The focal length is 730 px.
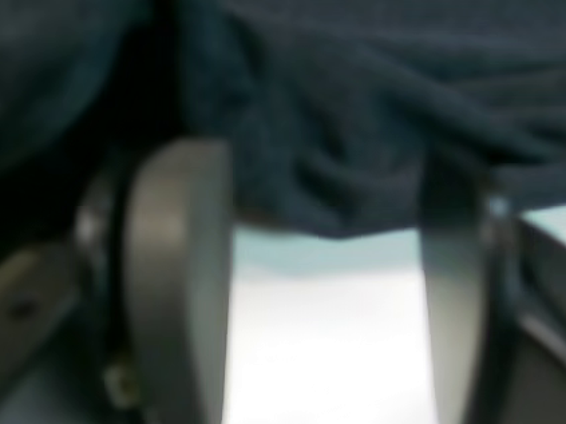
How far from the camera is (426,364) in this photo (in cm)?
16.3

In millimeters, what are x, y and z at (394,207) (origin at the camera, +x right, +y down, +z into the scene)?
(25, -1, 165)

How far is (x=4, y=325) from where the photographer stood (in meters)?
0.080

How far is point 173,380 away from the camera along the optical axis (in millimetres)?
88

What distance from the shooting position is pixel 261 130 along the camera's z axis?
15.3cm

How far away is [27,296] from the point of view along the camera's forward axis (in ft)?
0.277

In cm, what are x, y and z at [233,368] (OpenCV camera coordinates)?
(-1.1, 3.5, 16.1)

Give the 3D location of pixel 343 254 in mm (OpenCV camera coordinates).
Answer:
(14, 10, 169)

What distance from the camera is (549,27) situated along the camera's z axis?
0.188 meters

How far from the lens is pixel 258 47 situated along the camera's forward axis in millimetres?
157

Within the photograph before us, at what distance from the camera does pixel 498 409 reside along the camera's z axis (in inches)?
3.53

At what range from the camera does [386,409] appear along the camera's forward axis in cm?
16.0
